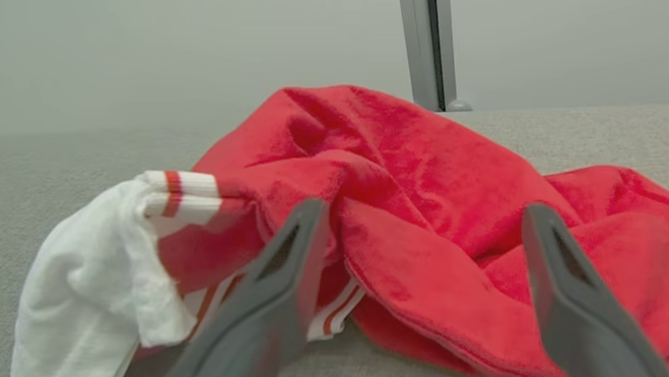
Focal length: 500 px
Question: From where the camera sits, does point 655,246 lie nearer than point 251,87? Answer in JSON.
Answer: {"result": true}

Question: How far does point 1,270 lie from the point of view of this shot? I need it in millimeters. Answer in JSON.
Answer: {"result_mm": 325}

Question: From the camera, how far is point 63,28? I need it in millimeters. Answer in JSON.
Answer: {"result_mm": 838}

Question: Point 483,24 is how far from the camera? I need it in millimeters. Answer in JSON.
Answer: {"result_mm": 630}

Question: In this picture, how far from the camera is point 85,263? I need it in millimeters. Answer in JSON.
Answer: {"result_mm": 173}

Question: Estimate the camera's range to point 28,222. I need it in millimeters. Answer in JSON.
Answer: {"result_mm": 369}

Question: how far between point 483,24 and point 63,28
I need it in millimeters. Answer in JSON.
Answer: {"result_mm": 638}

